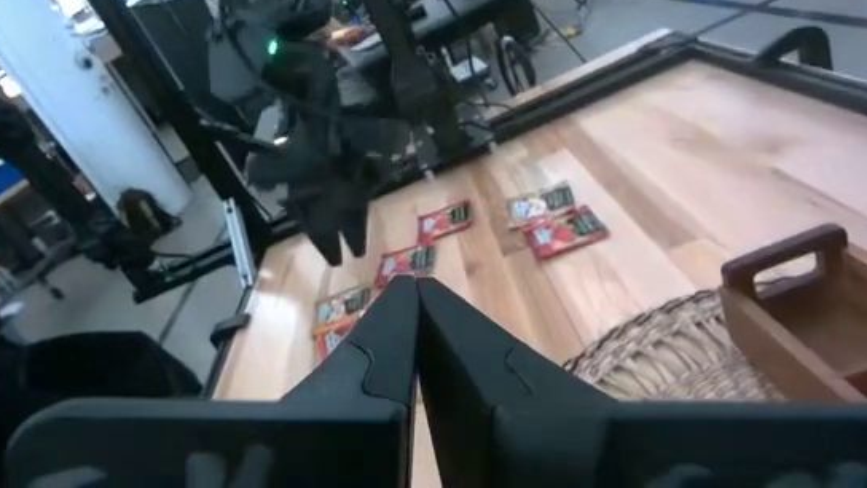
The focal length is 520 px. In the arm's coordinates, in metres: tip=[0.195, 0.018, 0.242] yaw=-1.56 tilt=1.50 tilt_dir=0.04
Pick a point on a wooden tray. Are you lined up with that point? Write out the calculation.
Wooden tray: at (800, 319)
Where the gripper would land if lowered straight down: below the image
Offset right in the image ≈ 0.186 m
Offset up in the image ≈ 0.176 m
Image right, in the arm's axes = (cos(yaw), sin(yaw)) = (cos(-1.56), sin(-1.56)) = (0.011, -1.000)
Image up, in the arm's axes = (-sin(yaw), cos(yaw)) = (1.000, 0.011)
Move = offset right × image right + offset up × image up = 0.186 × (0.011, -1.000) + 0.176 × (1.000, 0.011) = (0.178, -0.184) m
Goal = tip + move = (0.195, 0.018) + (0.178, -0.184) = (0.373, -0.166) m
Length of the move = √(0.178² + (-0.184)²) = 0.256 m
Lined up (within 0.02 m)? 0.256 ≥ 0.02, so no
